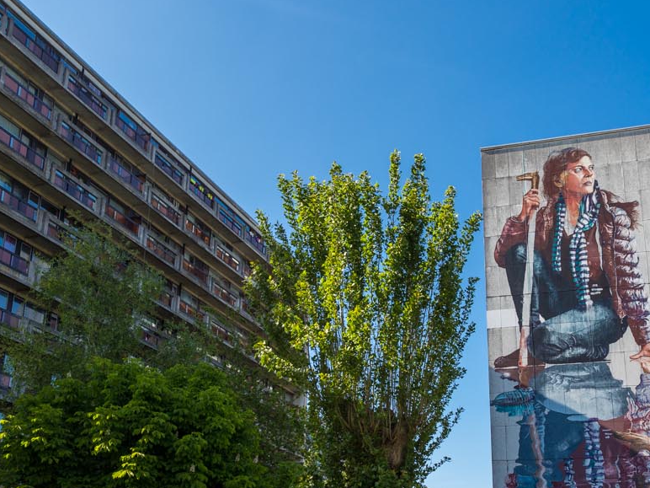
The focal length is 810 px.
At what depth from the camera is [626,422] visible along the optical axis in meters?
58.8

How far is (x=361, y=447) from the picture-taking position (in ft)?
40.2

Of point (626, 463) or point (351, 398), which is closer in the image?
point (351, 398)

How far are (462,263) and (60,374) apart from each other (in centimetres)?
2176

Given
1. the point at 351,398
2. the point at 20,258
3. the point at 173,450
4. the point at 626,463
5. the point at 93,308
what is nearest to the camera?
the point at 351,398

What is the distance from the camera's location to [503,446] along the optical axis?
201ft

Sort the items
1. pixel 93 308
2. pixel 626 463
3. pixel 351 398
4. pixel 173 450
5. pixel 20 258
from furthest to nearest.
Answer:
pixel 626 463, pixel 20 258, pixel 93 308, pixel 173 450, pixel 351 398

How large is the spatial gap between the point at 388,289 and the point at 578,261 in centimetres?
5426

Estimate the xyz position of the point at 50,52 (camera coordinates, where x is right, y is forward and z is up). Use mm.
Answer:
(-14507, 43702, 10088)

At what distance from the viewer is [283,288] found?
13.9 meters

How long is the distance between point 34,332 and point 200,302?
23.2 meters

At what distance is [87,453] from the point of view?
2417 centimetres

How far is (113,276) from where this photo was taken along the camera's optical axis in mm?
34452

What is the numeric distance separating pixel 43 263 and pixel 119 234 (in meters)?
10.7

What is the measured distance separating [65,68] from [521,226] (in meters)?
38.0

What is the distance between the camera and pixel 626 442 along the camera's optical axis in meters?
58.2

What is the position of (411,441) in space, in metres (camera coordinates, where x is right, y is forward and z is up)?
(1.36, 12.44, -3.09)

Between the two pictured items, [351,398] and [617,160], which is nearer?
[351,398]

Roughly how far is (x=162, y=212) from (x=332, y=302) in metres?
40.3

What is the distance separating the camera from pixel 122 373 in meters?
25.9

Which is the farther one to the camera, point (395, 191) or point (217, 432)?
point (217, 432)

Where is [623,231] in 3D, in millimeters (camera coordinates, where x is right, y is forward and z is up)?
(23958, 64042, 975)

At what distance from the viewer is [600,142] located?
67490mm
